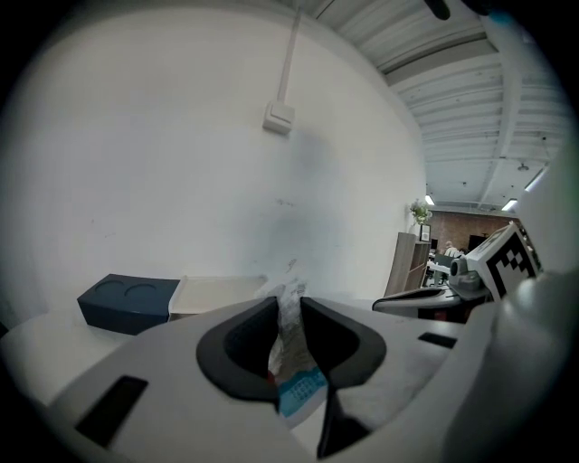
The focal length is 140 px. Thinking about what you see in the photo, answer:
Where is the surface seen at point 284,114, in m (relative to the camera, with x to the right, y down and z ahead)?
(-0.013, -0.351, 0.334)

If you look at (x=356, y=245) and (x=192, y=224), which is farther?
(x=356, y=245)

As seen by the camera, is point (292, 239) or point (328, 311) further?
point (292, 239)

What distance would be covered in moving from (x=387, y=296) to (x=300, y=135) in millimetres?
1206

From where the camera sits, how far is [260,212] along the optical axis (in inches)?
15.46

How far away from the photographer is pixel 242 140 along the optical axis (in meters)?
0.336

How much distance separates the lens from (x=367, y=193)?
61.6 cm

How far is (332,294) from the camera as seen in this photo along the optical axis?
1.933 feet

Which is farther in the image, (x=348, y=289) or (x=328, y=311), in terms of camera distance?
(x=348, y=289)

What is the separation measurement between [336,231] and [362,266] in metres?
0.302

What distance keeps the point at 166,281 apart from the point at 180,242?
118mm

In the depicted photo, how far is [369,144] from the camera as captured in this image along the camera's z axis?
59.2 cm

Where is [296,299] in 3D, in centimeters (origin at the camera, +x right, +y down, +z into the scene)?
(0.6, 5.7, 10.7)

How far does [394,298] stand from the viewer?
5.54 inches

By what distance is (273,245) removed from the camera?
426mm

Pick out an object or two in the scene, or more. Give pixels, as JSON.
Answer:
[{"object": "crinkly white packet", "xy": [291, 348]}]

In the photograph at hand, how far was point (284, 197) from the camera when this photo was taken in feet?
1.380

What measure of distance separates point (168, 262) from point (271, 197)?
0.347 m
